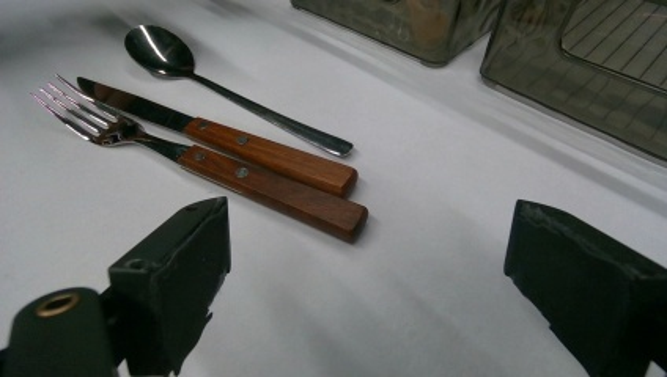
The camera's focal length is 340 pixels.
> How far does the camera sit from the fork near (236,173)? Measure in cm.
about 15.9 cm
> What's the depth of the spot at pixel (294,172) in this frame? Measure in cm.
about 15.7 cm
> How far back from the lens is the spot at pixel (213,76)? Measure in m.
about 0.227 m
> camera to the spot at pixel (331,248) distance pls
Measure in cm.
about 14.3 cm
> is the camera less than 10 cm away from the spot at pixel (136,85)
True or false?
false
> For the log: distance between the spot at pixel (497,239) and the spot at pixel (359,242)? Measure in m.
about 0.057 m
